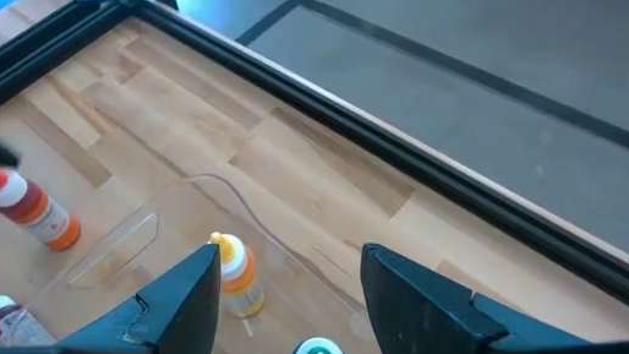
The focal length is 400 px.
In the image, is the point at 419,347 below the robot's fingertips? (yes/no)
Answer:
Yes.
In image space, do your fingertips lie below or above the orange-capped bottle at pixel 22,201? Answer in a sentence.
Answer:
In the picture, the fingertips are below the orange-capped bottle at pixel 22,201.
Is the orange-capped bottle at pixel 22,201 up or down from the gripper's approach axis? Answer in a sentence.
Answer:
Move the gripper down.
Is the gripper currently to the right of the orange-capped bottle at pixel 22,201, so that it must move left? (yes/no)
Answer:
yes
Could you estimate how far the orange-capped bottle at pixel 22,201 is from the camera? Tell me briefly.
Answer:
31.2 cm or so.
